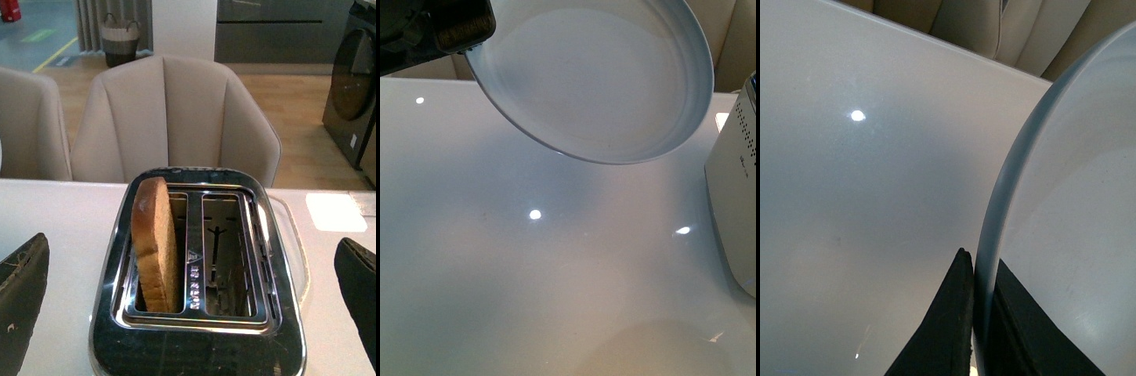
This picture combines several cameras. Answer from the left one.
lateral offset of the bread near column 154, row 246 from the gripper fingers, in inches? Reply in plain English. Centering the tool tip on the bread near column 154, row 246 calls for a sideways translation of 0.6 inches to the left.
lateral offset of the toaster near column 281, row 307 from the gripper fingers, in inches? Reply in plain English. Centering the tool tip on the toaster near column 281, row 307 calls for a sideways translation of 3.1 inches to the right.
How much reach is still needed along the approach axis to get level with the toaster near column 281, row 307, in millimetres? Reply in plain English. The forward distance from the fingertips along the gripper's axis to the toaster near column 281, row 307 is 94 millimetres.
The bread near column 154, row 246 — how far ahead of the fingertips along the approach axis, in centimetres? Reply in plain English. Along the gripper's pointing direction, the bread near column 154, row 246 lies ahead of the fingertips by 12.7 centimetres.
